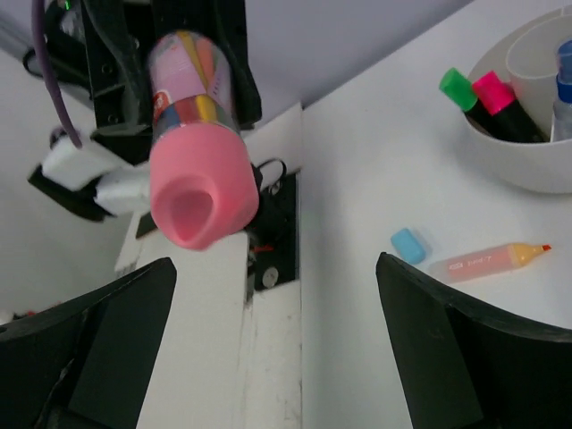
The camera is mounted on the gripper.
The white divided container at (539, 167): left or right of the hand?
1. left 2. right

2.

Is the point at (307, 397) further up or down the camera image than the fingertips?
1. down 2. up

1.

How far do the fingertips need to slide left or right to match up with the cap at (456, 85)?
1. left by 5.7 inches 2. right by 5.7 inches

2.

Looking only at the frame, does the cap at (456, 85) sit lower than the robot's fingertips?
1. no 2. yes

1.

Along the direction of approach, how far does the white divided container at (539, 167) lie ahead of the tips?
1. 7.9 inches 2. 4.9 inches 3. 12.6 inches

2.

